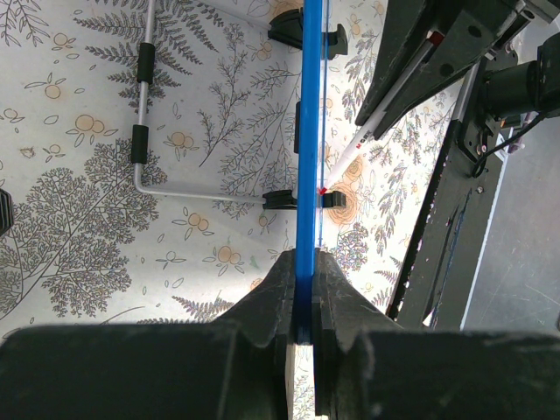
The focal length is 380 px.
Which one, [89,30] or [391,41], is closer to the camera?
[391,41]

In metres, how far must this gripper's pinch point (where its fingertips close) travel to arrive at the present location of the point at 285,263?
0.03

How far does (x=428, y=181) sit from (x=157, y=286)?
1.055ft

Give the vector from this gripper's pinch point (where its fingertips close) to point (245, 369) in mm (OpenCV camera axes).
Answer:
(-16, -1, -104)

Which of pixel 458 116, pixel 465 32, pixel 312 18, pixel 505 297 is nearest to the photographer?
pixel 312 18

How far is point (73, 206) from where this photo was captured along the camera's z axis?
0.829 ft

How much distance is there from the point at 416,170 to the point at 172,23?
0.29 m

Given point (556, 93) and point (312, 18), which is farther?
point (556, 93)

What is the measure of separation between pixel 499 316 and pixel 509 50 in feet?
1.27

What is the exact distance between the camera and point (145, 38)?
275mm

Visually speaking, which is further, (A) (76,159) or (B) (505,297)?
(B) (505,297)

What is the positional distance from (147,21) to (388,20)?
6.81 inches

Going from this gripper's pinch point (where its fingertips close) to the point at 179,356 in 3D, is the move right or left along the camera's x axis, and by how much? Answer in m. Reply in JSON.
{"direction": "left", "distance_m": 0.021}

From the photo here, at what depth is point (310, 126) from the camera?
0.11m

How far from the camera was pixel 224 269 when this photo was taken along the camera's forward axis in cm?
30.4

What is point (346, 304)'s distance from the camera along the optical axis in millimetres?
88

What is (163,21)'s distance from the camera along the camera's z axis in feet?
0.92

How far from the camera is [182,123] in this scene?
0.945 feet

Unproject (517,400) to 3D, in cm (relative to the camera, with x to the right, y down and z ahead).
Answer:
(2.0, 1.6, 2.9)

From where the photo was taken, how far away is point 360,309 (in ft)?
0.28

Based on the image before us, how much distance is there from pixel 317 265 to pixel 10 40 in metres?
0.24

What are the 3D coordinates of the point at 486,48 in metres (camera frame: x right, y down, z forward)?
(0.097, -0.076, 0.169)

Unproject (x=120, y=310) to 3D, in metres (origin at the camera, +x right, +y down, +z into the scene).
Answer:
(-0.108, 0.068, 0.265)

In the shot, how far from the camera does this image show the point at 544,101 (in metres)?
0.41

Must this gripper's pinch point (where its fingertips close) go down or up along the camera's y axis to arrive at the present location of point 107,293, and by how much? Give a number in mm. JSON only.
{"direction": "down", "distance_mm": 36}

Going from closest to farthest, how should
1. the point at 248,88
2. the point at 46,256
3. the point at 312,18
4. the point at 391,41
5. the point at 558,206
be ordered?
the point at 312,18
the point at 391,41
the point at 46,256
the point at 248,88
the point at 558,206

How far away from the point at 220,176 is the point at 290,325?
23.3cm
